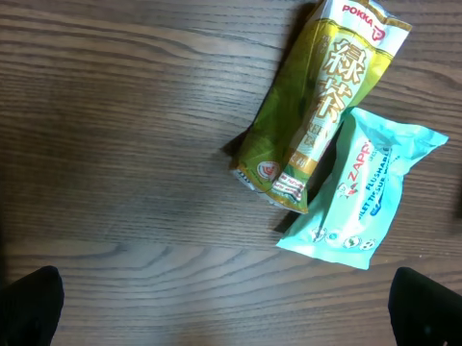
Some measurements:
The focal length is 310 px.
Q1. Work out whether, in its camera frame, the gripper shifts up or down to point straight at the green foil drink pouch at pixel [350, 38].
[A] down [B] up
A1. B

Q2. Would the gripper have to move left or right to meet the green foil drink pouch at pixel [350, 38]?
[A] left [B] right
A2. B

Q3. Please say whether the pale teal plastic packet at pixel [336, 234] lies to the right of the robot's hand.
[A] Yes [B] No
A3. A

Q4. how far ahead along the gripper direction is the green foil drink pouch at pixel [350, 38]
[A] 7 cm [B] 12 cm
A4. B

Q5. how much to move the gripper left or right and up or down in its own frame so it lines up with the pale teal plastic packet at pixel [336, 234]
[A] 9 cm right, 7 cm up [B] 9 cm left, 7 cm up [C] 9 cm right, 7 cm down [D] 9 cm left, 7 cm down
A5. C

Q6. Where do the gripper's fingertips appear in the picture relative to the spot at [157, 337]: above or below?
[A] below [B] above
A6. B

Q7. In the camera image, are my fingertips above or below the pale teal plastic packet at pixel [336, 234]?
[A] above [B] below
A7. B

